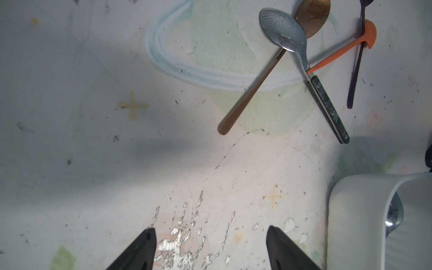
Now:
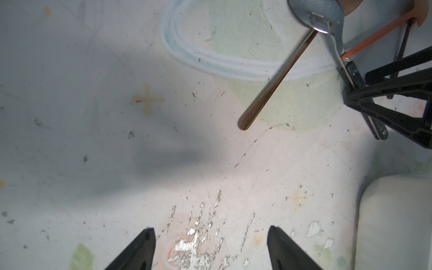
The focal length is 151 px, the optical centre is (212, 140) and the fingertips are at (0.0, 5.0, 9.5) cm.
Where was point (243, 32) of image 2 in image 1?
[221, 47]
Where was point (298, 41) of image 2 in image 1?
[270, 57]
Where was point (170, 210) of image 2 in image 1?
[154, 210]
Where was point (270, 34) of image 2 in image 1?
[245, 50]
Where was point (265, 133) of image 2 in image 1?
[242, 137]
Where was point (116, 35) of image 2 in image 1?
[103, 46]
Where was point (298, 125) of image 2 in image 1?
[272, 130]
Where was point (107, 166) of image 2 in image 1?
[91, 169]
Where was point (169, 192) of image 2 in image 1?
[153, 193]
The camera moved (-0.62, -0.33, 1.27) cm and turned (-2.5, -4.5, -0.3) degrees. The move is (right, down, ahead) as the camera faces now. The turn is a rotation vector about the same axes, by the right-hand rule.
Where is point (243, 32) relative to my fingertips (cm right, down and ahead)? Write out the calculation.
Same point in image 1: (221, 47)
Lens distortion: small
With the camera's turn undone = (221, 47) rotated by (2.5, 4.5, 0.3) degrees = (234, 37)
Parallax in x = 234 - 243 = -9 px, too small to triangulate
Depth by eye ≈ 14.2 cm
Right of the camera ≈ 2.9 cm
Down from the camera ≈ -9.5 cm
Offset = (right, down, depth) - fingertips = (2.9, -9.5, 14.2) - (0.0, 5.0, 9.5) = (2.9, -14.5, 4.7) cm
Would the fingertips close on that exact spot? no
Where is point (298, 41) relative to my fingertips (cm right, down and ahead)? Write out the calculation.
Same point in image 1: (270, 57)
Lens distortion: small
With the camera's turn undone = (270, 57) rotated by (2.5, 4.5, 0.3) degrees = (286, 45)
Parallax in x = 286 - 298 = -12 px
Pixels from centre = 286 - 212 = 74 px
Depth = (focal length * move right - pixels from centre * move ahead) / parallax = (151 * (-0.62) - 74 * 1.27) / (-12) = (-93.62 - 93.98) / (-12) = -187.6 / (-12) = 15.6 cm
Right of the camera ≈ 8.9 cm
Down from the camera ≈ -9.5 cm
Offset = (right, down, depth) - fingertips = (8.9, -9.5, 15.6) - (0.0, 5.0, 9.5) = (8.9, -14.5, 6.1) cm
Would the fingertips close on that exact spot? no
